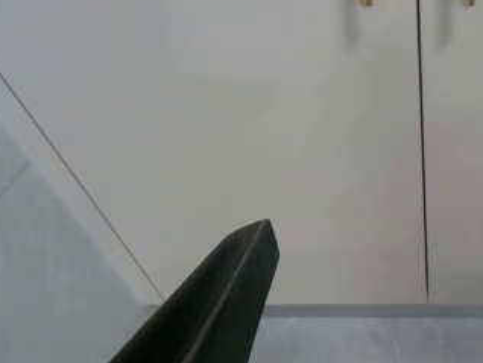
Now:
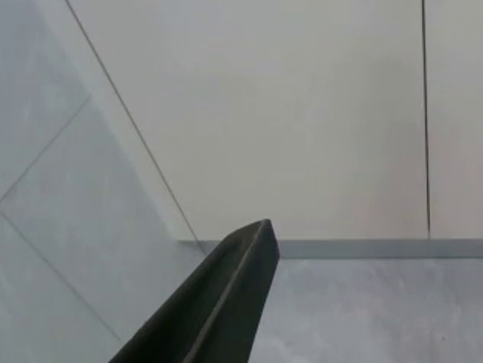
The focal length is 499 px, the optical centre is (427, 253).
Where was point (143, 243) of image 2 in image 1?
[102, 319]
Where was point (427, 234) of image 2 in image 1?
[425, 298]
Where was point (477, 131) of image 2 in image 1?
out of view
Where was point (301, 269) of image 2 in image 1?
[286, 330]
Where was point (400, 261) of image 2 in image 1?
[396, 319]
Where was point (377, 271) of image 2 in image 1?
[370, 331]
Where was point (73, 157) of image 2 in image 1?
[5, 239]
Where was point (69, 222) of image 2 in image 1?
[0, 318]
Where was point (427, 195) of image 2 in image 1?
[425, 262]
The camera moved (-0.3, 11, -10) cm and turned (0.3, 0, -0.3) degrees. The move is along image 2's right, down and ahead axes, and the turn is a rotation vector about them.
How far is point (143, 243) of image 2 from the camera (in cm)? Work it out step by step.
Match in image 1: (102, 319)
Lens distortion: too large to triangulate
Depth: about 79.3 cm
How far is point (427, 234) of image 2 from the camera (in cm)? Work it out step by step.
Match in image 1: (425, 298)
Lens distortion: small
Corrected for the turn = (425, 298) rotated by (-0.3, 0, 0.3) degrees = (425, 301)
Disparity in y = 301 - 234 = 67 px
Pixels from centre = 301 - 253 = 48 px
Depth = (focal length * move down - pixels from centre * move ahead) / disparity = (499 * 11 - 48 * (-10)) / 67 = (5489 - (-480)) / 67 = 5969 / 67 = 89.1 cm
